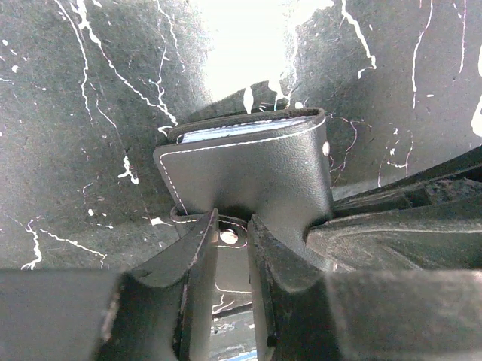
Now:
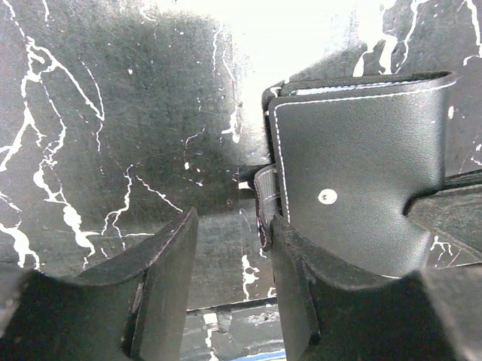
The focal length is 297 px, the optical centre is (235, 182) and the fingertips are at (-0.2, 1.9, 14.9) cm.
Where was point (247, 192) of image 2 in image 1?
[162, 227]
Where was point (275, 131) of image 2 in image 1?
[166, 177]
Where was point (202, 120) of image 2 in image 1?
[94, 169]
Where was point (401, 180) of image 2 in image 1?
[293, 213]
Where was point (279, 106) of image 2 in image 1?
[162, 156]
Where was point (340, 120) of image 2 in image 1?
[222, 165]
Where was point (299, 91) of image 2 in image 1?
[185, 135]
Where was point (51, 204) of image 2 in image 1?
out of view
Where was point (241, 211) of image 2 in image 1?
[161, 244]
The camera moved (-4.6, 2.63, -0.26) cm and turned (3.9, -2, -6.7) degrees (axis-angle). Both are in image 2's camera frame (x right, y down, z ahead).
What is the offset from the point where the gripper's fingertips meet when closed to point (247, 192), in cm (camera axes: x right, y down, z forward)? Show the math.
In image 1: (162, 227)
Lens distortion: small
With the camera's turn undone = (162, 227) rotated by (-3.9, 2, 6.7) degrees = (166, 239)
Disparity in x = 166 - 247 = -81 px
Pixels from centre = 166 - 235 = -69 px
Depth = (focal length × move right - pixels from centre × move ahead) / disparity = (297 × (-4.6) - (-69) × (-0.26)) / (-81) = (-1366.2 - 17.94) / (-81) = -1384.14 / (-81) = 17.1 cm
Right of the camera = (x - centre x) × depth / focal length = (247 - 235) × 17.1 / 297 = 0.7 cm
Down from the camera = (y - centre y) × depth / focal length = (192 - 182) × 17.1 / 297 = 0.6 cm
Offset = (right, down, depth) - fingertips = (0.7, 0.6, 17.1) - (-0.2, 1.9, 14.9) = (0.9, -1.3, 2.2) cm
Would the fingertips close on that exact spot? no
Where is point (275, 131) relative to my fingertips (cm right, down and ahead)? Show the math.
In image 1: (166, 177)
Lens distortion: small
With the camera's turn undone = (166, 177) rotated by (-3.9, 2, 6.7) degrees = (177, 190)
Disparity in x = 177 - 275 = -98 px
Pixels from centre = 177 - 235 = -58 px
Depth = (focal length × move right - pixels from centre × move ahead) / disparity = (297 × (-4.6) - (-58) × (-0.26)) / (-98) = (-1366.2 - 15.08) / (-98) = -1381.28 / (-98) = 14.1 cm
Right of the camera = (x - centre x) × depth / focal length = (275 - 235) × 14.1 / 297 = 1.9 cm
Down from the camera = (y - centre y) × depth / focal length = (131 - 182) × 14.1 / 297 = -2.4 cm
Offset = (right, down, depth) - fingertips = (1.9, -2.4, 14.1) - (-0.2, 1.9, 14.9) = (2.1, -4.3, -0.8) cm
Would the fingertips close on that exact spot? no
